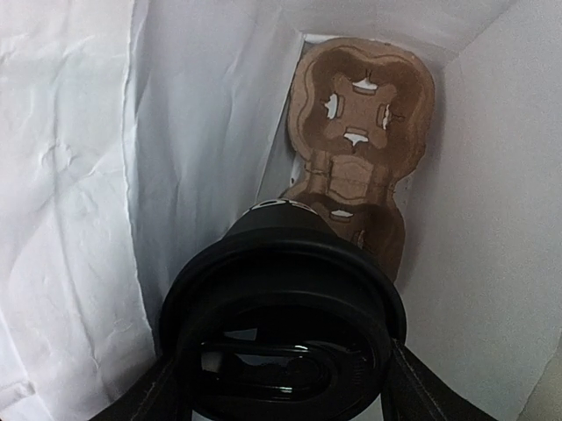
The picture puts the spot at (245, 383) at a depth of 3.3 inches.
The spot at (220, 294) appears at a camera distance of 3.1 inches.
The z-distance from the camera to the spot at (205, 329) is 3.0 inches.
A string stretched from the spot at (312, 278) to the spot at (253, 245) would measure 0.8 inches.
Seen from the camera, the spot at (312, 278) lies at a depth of 3.1 inches.
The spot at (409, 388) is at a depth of 2.8 inches.
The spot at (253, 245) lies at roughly 3.4 inches from the camera.
